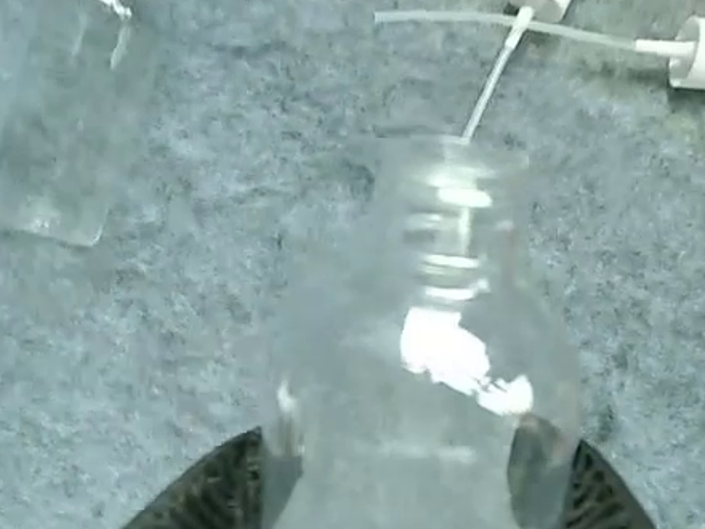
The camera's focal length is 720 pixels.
Operator: Does pixel column 234, row 510 or pixel column 287, row 60 sit farther from the camera?
Robot: pixel column 287, row 60
Operator: Let me know the depth of pixel column 122, row 459.
Robot: approx. 27.3 centimeters
Operator: Give me the depth of pixel column 596, row 364.
Robot: approx. 25.7 centimeters
Operator: what is distance of pixel column 34, row 278 to the camera
Robot: approx. 27.7 centimeters
Operator: If I'm looking through this camera, how far away is pixel column 44, row 199?
Robot: approx. 27.7 centimeters
